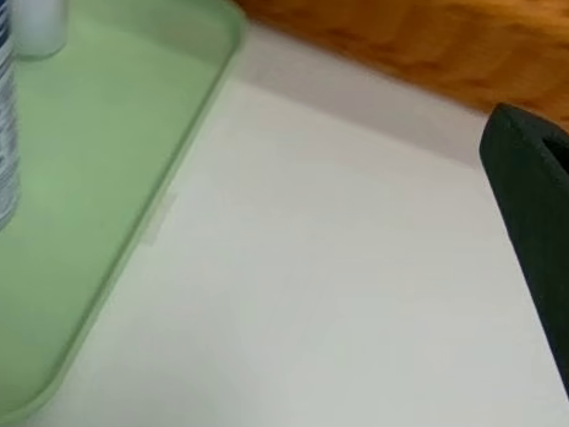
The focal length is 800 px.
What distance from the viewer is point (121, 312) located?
316 millimetres

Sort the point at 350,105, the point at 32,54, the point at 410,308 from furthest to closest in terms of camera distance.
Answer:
the point at 350,105, the point at 32,54, the point at 410,308

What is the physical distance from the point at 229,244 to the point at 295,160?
0.060 meters

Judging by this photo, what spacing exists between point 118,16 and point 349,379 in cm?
22.0

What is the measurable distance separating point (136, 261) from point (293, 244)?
70 millimetres

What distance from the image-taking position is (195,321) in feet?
1.059

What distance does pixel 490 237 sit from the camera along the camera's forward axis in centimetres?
38.6

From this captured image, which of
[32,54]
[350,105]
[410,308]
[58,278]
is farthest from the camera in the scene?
[350,105]

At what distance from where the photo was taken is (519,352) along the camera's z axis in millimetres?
353

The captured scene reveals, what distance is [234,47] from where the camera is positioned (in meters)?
0.412

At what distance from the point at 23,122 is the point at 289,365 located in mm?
162

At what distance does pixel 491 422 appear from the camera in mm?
331

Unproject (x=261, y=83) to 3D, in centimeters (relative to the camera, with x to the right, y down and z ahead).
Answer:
(-1.3, -6.6, 41.0)

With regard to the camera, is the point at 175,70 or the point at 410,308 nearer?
the point at 410,308

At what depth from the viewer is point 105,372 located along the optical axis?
11.82 inches

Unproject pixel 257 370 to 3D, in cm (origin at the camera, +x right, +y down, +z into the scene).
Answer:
(-1.2, 6.1, 31.8)

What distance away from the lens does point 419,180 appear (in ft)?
1.299

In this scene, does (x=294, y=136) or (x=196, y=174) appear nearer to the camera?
(x=196, y=174)

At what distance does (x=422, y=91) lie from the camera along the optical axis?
0.432m

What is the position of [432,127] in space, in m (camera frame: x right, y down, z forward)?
(0.071, -0.043, 0.419)

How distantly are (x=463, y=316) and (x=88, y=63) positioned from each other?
20.8cm

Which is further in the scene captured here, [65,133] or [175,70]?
[175,70]

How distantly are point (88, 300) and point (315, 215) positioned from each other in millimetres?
111
